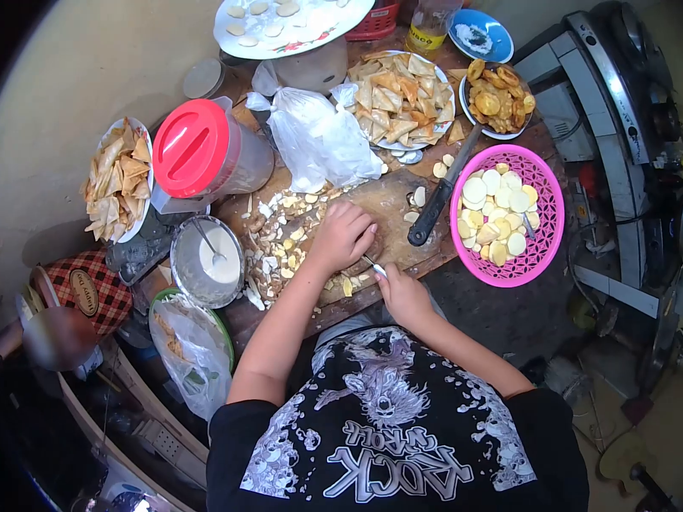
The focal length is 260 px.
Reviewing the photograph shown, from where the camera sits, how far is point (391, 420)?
0.754ft

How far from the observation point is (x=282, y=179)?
0.499 meters

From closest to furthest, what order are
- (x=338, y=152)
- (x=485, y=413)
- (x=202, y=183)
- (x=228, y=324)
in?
1. (x=485, y=413)
2. (x=202, y=183)
3. (x=338, y=152)
4. (x=228, y=324)

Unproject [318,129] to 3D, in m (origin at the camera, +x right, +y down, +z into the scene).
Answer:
(-0.043, -0.214, 0.408)

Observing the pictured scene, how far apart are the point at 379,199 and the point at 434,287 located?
3.186 ft

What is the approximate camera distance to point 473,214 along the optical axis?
1.513 ft

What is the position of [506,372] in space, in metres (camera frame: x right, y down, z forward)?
(0.242, 0.177, 0.306)

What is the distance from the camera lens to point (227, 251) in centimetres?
53.4

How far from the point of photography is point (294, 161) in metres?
0.417

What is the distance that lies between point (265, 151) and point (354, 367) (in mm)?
428

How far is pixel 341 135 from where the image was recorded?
393 millimetres

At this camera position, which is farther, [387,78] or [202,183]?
[387,78]

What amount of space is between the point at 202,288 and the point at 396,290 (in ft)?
1.299

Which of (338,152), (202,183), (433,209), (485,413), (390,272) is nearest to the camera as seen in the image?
(485,413)

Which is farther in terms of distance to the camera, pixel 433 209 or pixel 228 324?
pixel 228 324

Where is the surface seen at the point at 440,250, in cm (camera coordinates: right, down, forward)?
(19.6, -1.1, 49.7)

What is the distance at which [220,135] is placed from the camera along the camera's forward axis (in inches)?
10.47

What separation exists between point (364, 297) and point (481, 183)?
13.05 inches

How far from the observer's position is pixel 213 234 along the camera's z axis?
0.516 meters

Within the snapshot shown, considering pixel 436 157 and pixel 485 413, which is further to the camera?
pixel 436 157

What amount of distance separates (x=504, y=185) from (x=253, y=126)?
52.2 cm

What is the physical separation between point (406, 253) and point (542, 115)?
141.0 centimetres

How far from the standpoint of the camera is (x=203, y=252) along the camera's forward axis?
0.520 metres
